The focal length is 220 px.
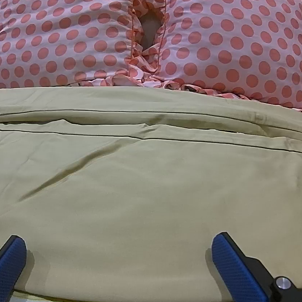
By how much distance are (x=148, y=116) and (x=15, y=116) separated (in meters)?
0.18

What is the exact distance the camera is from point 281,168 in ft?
0.63

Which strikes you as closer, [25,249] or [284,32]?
[25,249]

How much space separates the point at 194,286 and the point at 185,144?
14.9cm

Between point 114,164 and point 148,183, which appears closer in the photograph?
point 148,183

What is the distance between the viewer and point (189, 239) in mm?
120

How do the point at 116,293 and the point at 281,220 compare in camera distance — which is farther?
the point at 281,220

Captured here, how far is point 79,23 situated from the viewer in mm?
436

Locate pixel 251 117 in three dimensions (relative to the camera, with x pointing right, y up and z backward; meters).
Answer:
(0.136, 0.047, -0.278)

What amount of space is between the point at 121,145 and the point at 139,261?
0.13 meters

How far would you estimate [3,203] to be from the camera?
12.9 cm

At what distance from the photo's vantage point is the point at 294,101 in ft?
1.40

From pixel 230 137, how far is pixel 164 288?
0.19 meters

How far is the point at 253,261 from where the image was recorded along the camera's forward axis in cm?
8.0

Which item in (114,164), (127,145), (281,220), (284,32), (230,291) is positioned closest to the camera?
(230,291)

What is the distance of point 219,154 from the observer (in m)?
0.21

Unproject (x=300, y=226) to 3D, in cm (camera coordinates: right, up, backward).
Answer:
(10.8, -4.9, -12.5)

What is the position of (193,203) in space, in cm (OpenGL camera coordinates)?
(2.9, -3.5, -14.7)

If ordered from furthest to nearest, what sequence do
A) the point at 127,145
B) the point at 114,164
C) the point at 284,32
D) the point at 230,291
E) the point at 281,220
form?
the point at 284,32 → the point at 127,145 → the point at 114,164 → the point at 281,220 → the point at 230,291

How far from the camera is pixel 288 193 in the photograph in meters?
0.16

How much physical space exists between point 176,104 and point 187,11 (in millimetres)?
281

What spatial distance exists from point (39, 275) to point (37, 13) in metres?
0.57

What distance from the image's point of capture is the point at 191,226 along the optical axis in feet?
0.42
